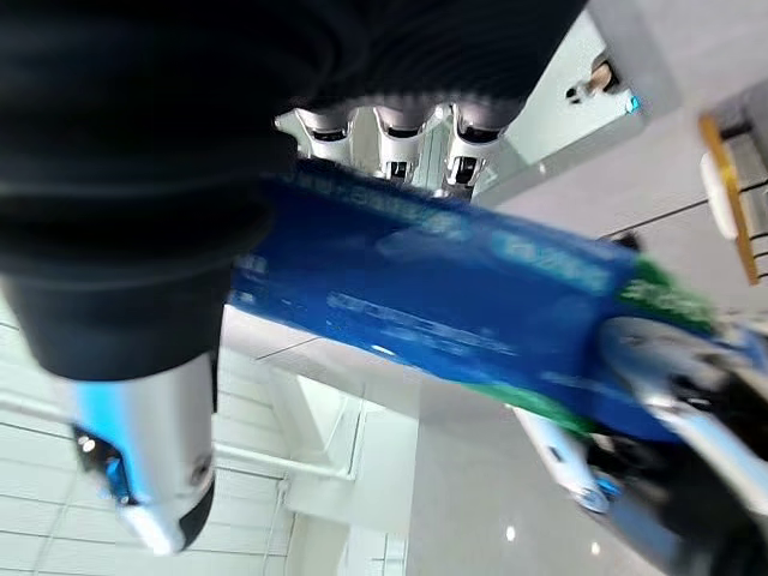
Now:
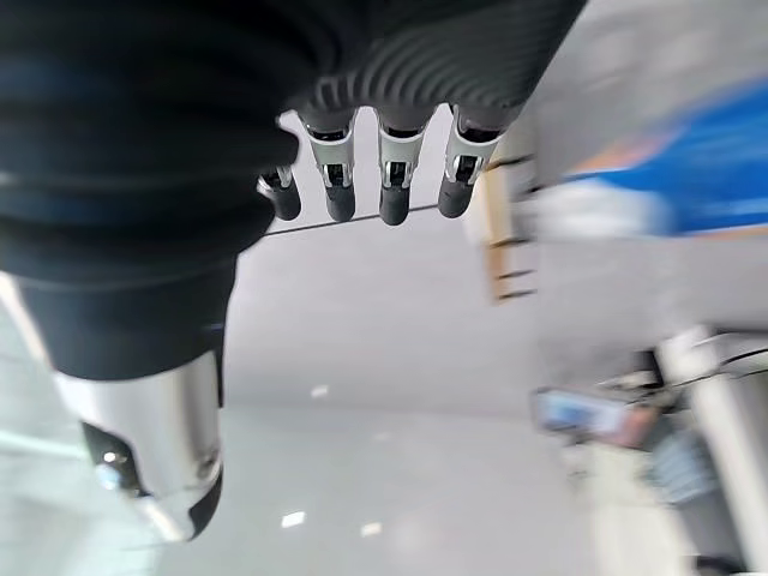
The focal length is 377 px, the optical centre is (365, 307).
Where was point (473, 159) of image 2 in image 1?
on the gripper
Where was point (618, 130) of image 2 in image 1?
out of view
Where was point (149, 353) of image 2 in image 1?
on the gripper
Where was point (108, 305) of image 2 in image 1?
on the gripper
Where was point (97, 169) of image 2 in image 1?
on the gripper
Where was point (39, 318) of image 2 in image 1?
on the gripper
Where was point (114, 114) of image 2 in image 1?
on the gripper
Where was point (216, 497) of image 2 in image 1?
on the gripper
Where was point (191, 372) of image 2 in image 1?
on the gripper
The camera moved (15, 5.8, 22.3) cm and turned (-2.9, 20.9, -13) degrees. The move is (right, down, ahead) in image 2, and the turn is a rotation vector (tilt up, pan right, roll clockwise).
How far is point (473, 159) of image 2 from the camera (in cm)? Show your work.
In image 1: it moves with the camera, so can't triangulate
Depth ≈ 14.5 cm
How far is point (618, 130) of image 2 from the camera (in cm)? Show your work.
In image 1: out of view, so can't triangulate
Depth ≈ 42.1 cm
